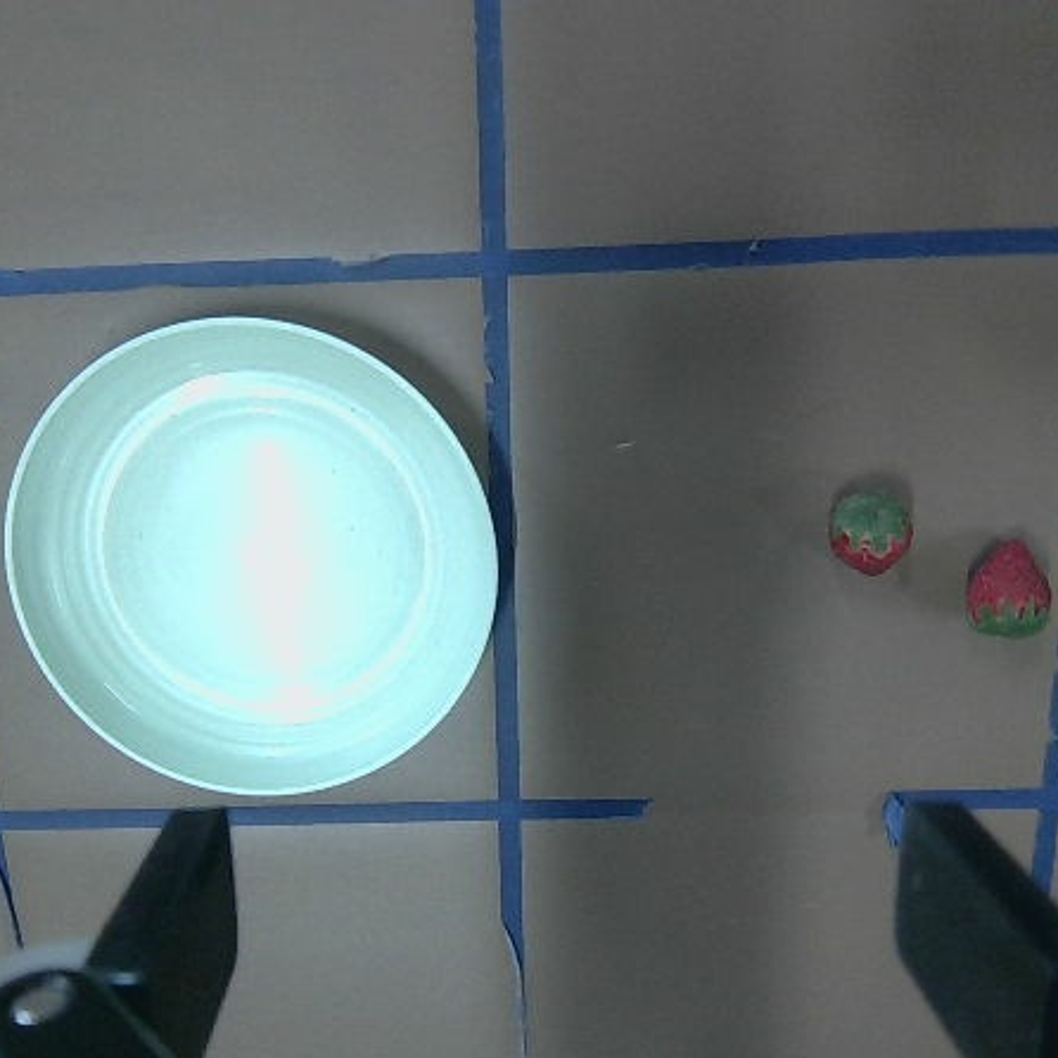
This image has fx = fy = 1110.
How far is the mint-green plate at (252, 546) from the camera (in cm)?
44.9
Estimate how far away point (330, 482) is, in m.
0.45
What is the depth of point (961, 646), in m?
0.47
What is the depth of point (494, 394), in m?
0.45
